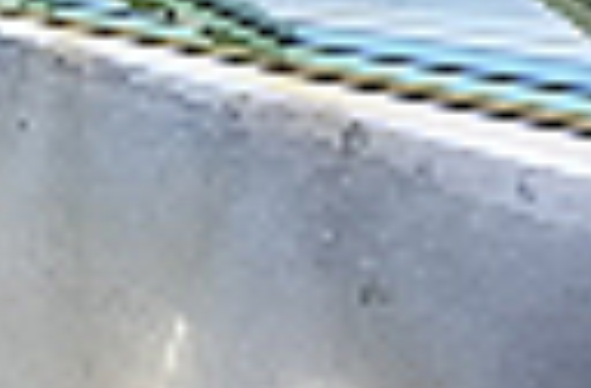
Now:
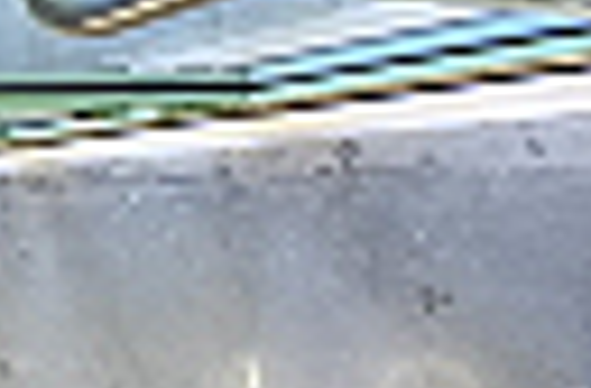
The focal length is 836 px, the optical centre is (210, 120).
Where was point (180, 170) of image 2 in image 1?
[194, 97]
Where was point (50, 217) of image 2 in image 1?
[59, 97]
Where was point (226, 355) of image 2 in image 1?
[164, 278]
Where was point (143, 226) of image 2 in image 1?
[139, 136]
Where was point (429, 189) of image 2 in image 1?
[413, 196]
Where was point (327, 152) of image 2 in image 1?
[335, 129]
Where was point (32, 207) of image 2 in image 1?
[45, 83]
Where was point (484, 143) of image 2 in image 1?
[481, 172]
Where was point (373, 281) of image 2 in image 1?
[326, 259]
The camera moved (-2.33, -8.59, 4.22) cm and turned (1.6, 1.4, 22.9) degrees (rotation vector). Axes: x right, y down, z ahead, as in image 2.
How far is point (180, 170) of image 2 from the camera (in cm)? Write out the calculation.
Same point in image 1: (194, 97)
Lens distortion: small
With the camera's turn undone = (194, 97) rotated by (-1.6, -1.4, -22.9) degrees = (171, 132)
Parallax in y = 132 - 170 = -38 px
Pixels from centre = 132 - 120 = 12 px
Depth = (focal length × move down - pixels from centre × move ahead) / parallax = (836 × (-8.59) - 12 × 4.22) / (-38) = (-7181.24 - 50.64) / (-38) = -7231.88 / (-38) = 190.3 cm
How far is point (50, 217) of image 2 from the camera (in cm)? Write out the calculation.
Same point in image 1: (59, 97)
Lens distortion: small
With the camera's turn undone = (59, 97) rotated by (-1.6, -1.4, -22.9) degrees = (46, 185)
Parallax in y = 185 - 217 = -32 px
Pixels from centre = 185 - 120 = 65 px
Depth = (focal length × move down - pixels from centre × move ahead) / parallax = (836 × (-8.59) - 65 × 4.22) / (-32) = (-7181.24 - 274.3) / (-32) = -7455.54 / (-32) = 233.0 cm
